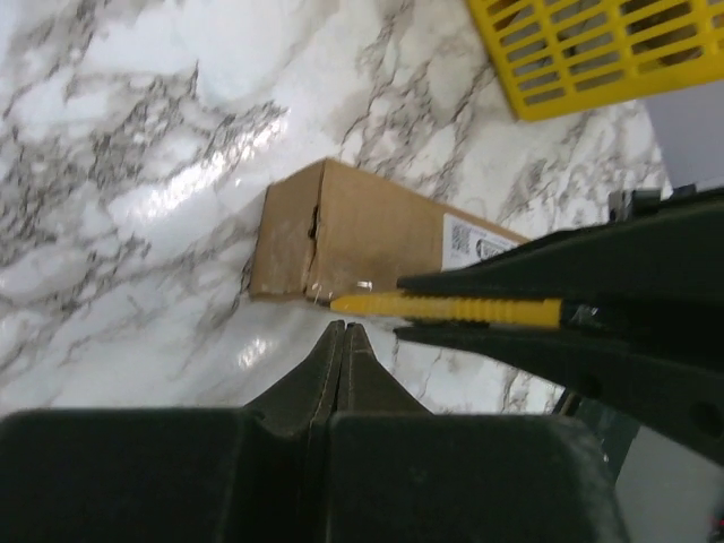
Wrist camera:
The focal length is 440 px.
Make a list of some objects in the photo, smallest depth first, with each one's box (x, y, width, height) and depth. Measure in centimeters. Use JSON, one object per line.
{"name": "brown cardboard box", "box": [250, 160, 276, 142], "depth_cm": 21.4}
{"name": "yellow plastic basket", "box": [467, 0, 257, 120], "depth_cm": 37.6}

